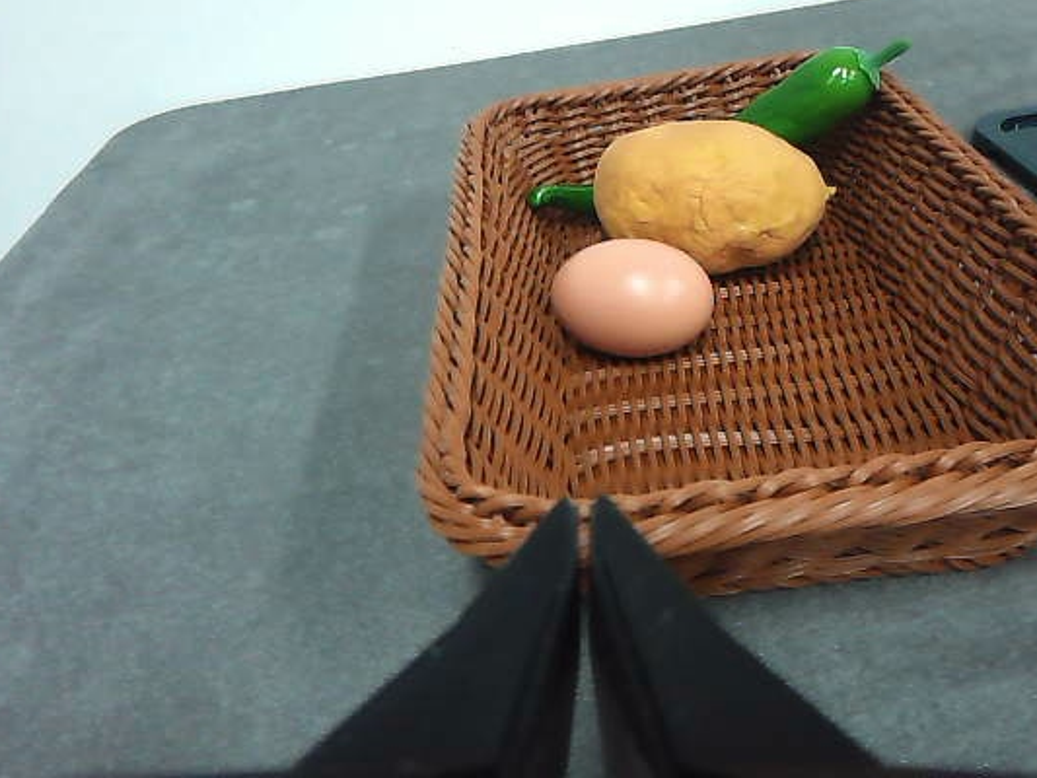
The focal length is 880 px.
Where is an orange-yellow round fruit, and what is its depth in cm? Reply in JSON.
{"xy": [709, 193], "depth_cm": 33.4}
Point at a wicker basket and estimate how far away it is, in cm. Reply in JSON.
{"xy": [532, 428], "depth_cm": 28.0}
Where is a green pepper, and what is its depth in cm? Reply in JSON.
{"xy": [814, 88], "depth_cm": 38.1}
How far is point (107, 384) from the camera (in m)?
0.38
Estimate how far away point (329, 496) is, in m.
0.30
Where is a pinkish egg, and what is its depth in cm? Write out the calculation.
Location: (633, 294)
Edge pixels: (551, 298), (713, 298)
Size in the image = 713 - 551 = 162 px
Actual size ≈ 5.8 cm
Depth = focal length × actual size / size in the image = 880 × 5.8 / 162 = 31.5 cm
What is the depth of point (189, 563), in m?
0.29
